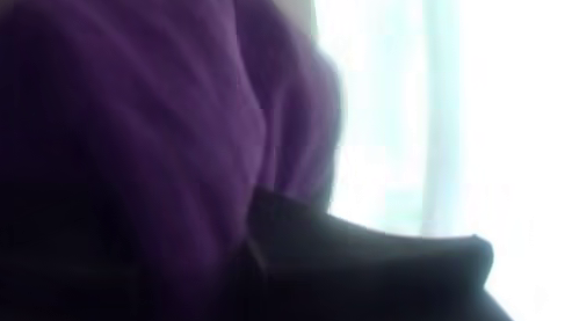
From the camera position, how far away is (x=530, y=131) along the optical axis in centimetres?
46.7

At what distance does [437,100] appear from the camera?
1.605 ft

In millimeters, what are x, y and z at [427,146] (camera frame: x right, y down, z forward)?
(190, -11, 513)

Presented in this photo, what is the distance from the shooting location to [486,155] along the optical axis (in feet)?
1.627

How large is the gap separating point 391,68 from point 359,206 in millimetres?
197

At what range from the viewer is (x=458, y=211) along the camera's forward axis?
1.745 feet

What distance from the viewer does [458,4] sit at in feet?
1.442

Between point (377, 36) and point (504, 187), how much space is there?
0.909 ft

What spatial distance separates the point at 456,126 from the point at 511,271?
0.262 m

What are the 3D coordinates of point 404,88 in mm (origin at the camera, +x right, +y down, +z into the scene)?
(154, -86, 494)

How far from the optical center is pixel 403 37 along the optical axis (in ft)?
1.547

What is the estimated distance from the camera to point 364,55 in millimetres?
490

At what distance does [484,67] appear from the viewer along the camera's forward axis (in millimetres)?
459

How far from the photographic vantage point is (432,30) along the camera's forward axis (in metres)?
0.460

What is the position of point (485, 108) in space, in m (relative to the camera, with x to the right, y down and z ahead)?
(0.265, -0.054, 0.476)
